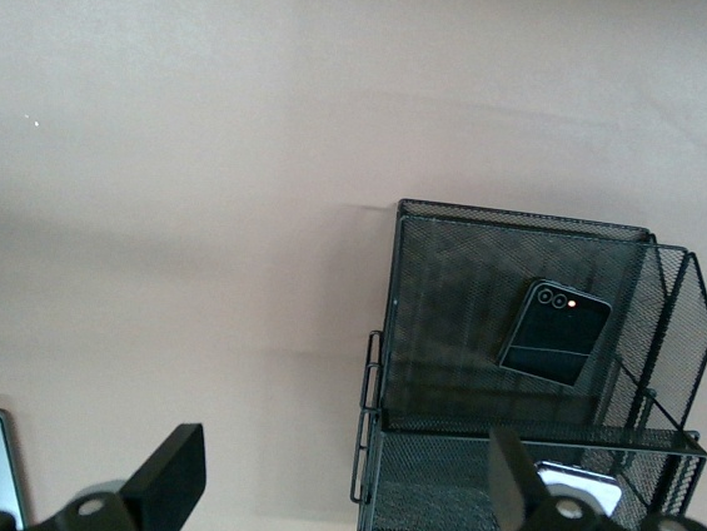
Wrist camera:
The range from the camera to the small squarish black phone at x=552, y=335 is 16.2in.
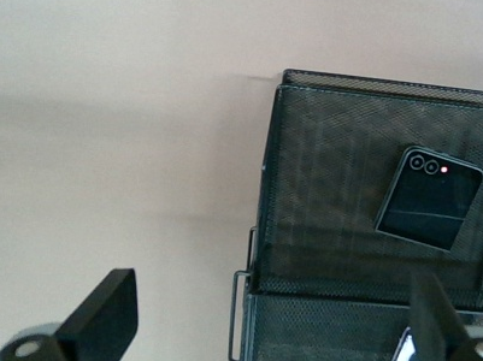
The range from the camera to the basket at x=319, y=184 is 18.9in.
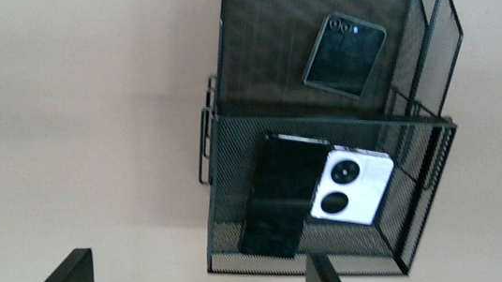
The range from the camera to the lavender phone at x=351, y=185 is 15.7in.
